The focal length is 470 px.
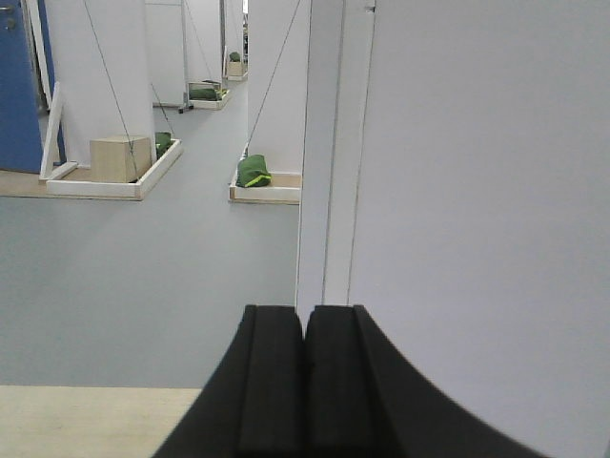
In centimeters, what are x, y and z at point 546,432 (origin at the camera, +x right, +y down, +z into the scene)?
(32.9, 29.9, 64.7)

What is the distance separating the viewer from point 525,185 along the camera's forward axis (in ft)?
1.72

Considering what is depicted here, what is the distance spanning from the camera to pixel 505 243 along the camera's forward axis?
550 millimetres

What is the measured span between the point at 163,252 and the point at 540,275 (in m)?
1.86

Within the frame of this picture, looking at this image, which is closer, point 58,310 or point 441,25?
point 441,25

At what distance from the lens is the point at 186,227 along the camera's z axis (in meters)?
2.44

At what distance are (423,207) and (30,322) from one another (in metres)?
1.58

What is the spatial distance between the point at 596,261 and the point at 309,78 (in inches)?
15.61

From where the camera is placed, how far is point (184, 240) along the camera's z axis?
90.44 inches

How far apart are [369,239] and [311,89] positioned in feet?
0.61

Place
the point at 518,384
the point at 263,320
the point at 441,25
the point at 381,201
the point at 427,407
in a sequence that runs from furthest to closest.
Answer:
1. the point at 518,384
2. the point at 381,201
3. the point at 441,25
4. the point at 263,320
5. the point at 427,407

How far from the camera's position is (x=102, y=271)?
78.10 inches

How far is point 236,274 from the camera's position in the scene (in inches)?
79.14

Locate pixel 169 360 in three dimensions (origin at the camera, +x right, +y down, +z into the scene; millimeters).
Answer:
(-423, 458, 1478)

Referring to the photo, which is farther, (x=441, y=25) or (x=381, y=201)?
(x=381, y=201)

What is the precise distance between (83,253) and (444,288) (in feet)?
6.39

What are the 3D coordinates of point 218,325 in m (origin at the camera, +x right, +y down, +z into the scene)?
(-0.303, 0.396, 1.661)

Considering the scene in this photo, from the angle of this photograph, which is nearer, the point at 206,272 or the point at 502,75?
the point at 502,75

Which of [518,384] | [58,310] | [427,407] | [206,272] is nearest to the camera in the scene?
[427,407]

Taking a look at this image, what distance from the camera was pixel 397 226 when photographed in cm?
54.3

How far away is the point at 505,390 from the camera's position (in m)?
0.62

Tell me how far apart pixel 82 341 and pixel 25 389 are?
0.799ft

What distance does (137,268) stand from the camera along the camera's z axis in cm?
202.3
